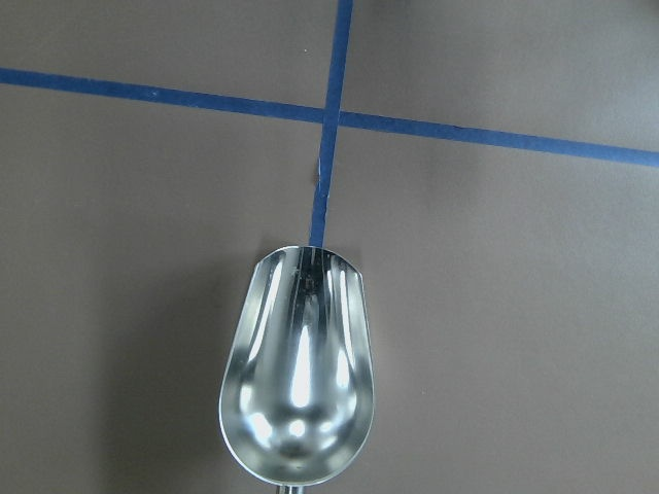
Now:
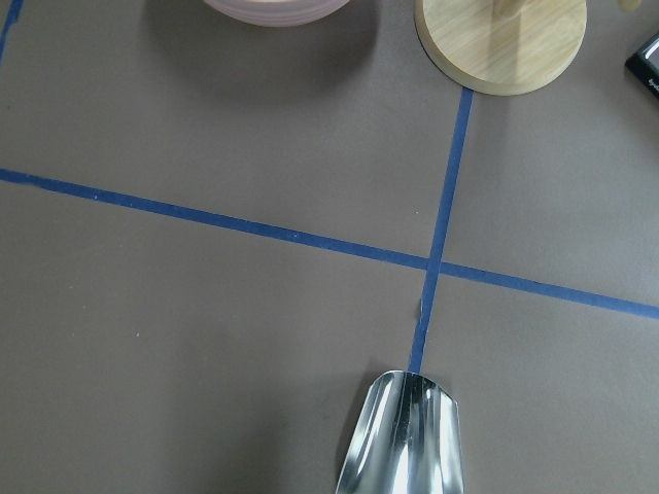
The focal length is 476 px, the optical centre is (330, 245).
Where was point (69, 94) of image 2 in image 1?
out of view
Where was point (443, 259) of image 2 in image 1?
[342, 108]
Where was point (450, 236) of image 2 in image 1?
[349, 77]
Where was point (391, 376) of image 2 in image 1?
[282, 253]
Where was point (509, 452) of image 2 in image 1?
[430, 324]
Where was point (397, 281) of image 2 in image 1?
[288, 140]
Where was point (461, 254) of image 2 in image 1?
[364, 100]
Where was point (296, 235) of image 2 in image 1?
[155, 92]
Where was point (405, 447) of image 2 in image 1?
[304, 328]
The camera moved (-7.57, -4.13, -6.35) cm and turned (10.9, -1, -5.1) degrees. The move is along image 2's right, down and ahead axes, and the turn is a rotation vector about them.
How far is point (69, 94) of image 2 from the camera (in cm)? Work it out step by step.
In image 1: out of view, so can't triangulate
Estimated depth ≈ 40.6 cm
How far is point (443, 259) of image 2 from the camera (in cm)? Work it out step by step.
In image 1: (342, 108)
Lens distortion: small
With the camera's turn undone = (342, 108) rotated by (-10.9, 1, 5.1) degrees = (358, 204)
Parallax in x = 358 − 443 = -85 px
Pixels from centre = 358 − 330 = 28 px
Depth = (focal length × move right − pixels from centre × move ahead) / parallax = (476 × (-7.57) − 28 × (-6.35)) / (-85) = (-3603.32 − (-177.8)) / (-85) = -3425.52 / (-85) = 40.3 cm
